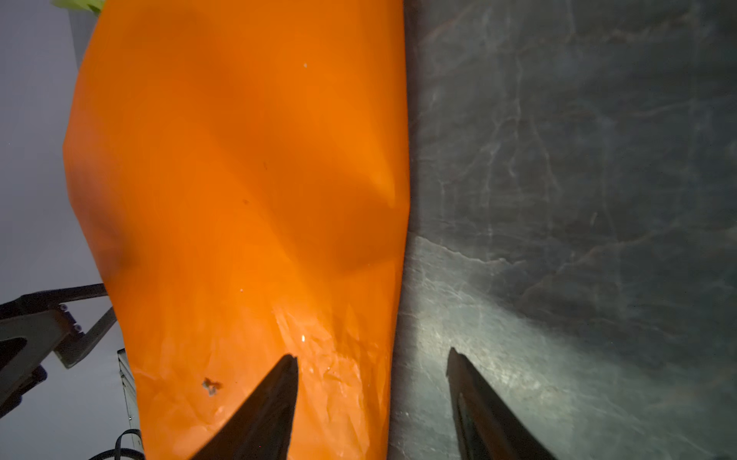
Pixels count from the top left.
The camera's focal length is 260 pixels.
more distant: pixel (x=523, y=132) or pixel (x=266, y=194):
Pixel (x=266, y=194).
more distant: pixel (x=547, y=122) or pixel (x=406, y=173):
Pixel (x=406, y=173).
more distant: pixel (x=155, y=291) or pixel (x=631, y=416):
Pixel (x=155, y=291).
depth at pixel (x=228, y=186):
13.4cm.
